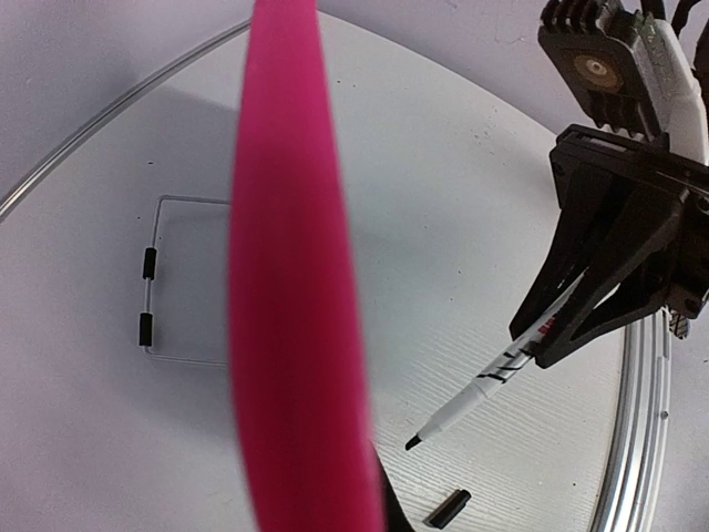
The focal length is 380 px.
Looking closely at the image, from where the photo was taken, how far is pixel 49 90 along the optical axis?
1.007 feet

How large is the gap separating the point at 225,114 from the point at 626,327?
23.17 inches

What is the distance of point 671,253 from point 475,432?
244 mm

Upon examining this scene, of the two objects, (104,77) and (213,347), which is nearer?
(213,347)

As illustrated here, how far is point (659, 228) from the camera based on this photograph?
0.106 m

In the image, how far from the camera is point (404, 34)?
1.995ft

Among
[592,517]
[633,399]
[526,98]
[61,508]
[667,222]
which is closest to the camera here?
[667,222]

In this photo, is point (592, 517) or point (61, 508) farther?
point (592, 517)

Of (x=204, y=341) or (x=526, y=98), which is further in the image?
(x=526, y=98)

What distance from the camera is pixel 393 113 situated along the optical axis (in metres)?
0.488

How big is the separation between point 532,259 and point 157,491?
451 mm

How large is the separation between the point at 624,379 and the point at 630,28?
1.480 feet

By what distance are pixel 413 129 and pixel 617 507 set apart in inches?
20.99

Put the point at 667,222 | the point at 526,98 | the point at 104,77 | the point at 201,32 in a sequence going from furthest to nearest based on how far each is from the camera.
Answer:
the point at 526,98
the point at 201,32
the point at 104,77
the point at 667,222

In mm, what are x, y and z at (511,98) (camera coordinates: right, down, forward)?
(303, -293, 599)

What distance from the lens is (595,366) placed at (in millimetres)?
364

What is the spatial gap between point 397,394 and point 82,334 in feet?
0.914

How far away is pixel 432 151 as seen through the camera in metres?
0.468

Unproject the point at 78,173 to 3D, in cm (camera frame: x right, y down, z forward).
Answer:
(-29.6, -9.5, 34.0)

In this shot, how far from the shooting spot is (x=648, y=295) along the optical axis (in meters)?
0.132

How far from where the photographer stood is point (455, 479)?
27.8 centimetres

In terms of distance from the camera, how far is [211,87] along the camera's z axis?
0.442m

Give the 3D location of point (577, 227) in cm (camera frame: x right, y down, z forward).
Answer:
(9.5, -1.3, 13.3)
